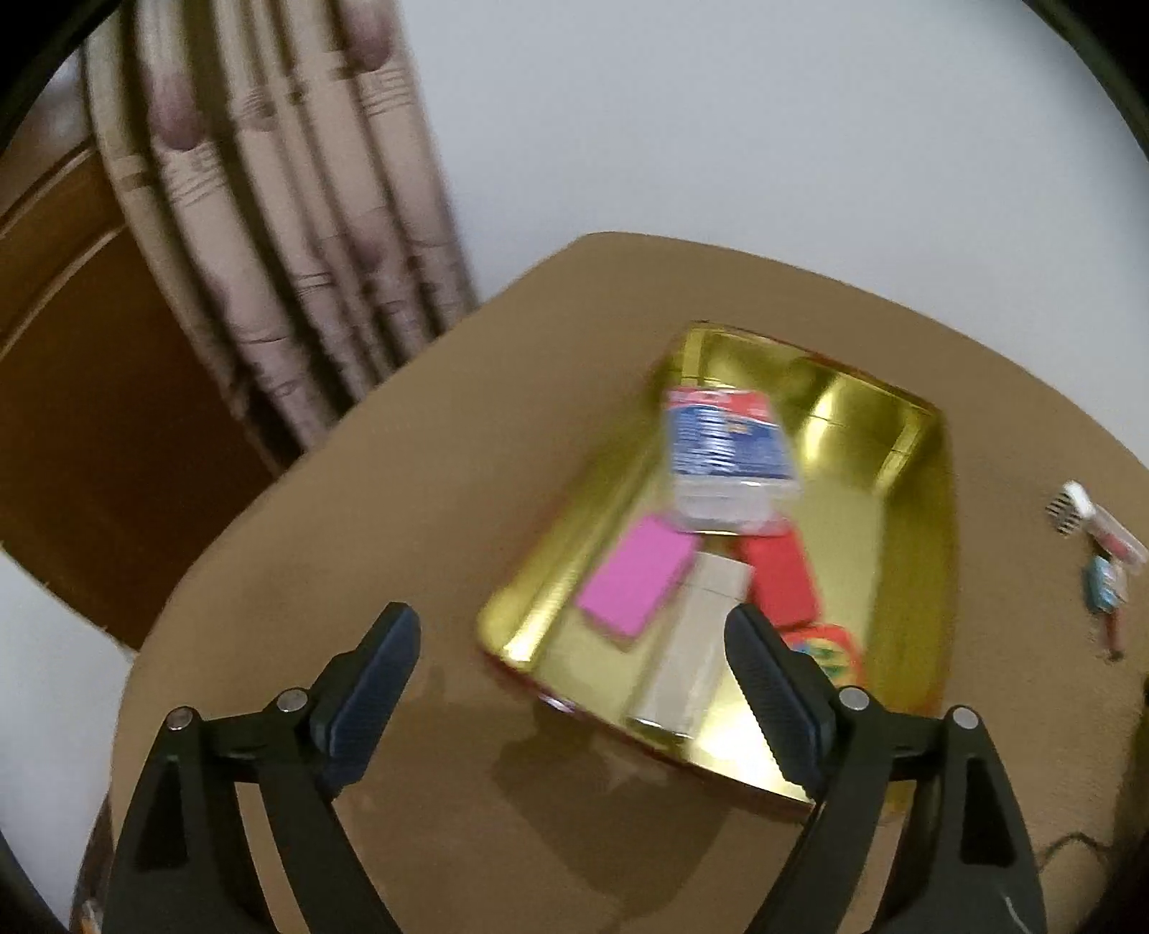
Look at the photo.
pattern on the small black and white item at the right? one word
Checkered
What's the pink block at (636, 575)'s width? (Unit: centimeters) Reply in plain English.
The physical width of the pink block at (636, 575) comes out to 3.3 centimeters.
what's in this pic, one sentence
A two-fingered gripper is over a brown surface with a shiny gold tray holding several small objects, with a curtain to the left and a pale wall behind.
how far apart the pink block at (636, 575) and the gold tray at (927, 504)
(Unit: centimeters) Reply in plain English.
The pink block at (636, 575) and the gold tray at (927, 504) are 16.9 centimeters apart.
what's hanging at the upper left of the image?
a patterned curtain
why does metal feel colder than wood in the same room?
Metal conducts heat away from your skin faster than wood does.
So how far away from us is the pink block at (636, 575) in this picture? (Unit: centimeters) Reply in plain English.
The distance between the camera and the pink block at (636, 575) comes out to 18.7 centimeters.
